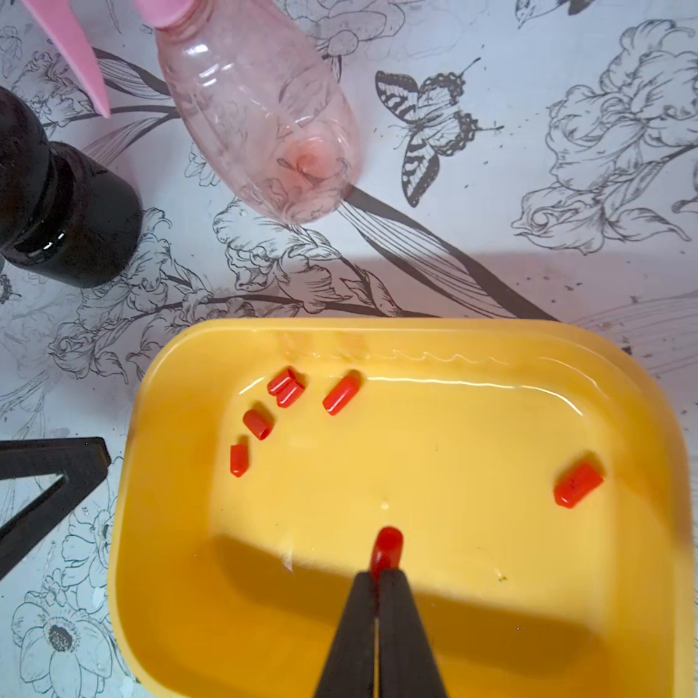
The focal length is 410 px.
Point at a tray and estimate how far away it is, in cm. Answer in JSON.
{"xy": [437, 445], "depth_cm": 22.6}
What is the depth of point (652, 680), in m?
0.145
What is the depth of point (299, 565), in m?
0.240
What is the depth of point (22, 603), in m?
0.307
